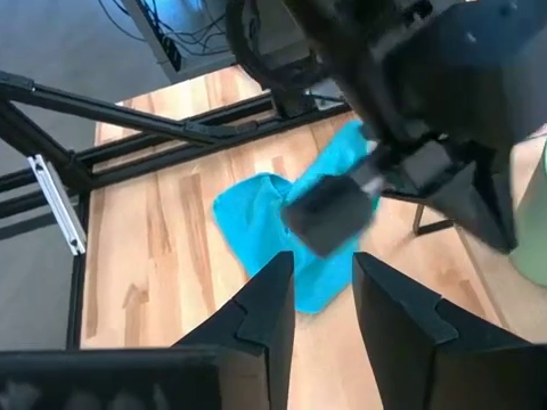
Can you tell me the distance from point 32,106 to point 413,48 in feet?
1.720

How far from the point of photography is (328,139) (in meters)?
0.556

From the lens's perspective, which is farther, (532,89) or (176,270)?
(176,270)

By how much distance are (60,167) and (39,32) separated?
7.932ft

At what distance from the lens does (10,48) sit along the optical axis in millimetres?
2400

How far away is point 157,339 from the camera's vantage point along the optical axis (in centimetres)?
47.5

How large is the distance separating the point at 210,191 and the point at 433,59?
1.512 ft

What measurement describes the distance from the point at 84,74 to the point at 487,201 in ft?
7.710

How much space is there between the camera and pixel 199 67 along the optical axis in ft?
5.537

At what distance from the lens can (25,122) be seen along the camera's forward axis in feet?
1.612

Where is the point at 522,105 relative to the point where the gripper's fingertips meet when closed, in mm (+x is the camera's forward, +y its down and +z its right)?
(2, -49, 60)

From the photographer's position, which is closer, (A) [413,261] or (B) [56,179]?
(A) [413,261]

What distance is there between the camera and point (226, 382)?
1.40 inches

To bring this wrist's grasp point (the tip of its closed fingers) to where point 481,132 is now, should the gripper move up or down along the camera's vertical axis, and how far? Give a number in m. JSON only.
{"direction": "up", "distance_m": 0.044}

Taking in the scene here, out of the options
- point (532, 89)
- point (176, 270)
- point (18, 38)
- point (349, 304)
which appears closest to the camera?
point (532, 89)

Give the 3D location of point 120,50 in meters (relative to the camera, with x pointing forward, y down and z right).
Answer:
(2.133, -0.868, -0.857)

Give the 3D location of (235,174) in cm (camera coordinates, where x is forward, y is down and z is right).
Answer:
(56.7, -4.6, -5.6)

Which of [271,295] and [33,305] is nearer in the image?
[271,295]

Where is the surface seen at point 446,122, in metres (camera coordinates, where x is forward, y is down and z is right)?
(0.136, -0.031, 0.066)

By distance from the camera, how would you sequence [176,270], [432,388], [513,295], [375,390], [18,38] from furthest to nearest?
1. [18,38]
2. [176,270]
3. [375,390]
4. [513,295]
5. [432,388]

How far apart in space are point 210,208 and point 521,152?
15.51 inches

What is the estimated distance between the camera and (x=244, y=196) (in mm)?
533

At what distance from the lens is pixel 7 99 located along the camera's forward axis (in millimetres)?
453

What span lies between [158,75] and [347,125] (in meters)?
1.659

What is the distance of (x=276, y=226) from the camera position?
486mm

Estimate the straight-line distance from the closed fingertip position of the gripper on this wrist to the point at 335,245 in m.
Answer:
0.035

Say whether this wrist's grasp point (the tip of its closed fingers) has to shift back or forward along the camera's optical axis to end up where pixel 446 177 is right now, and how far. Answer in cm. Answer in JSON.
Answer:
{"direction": "forward", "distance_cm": 5.1}
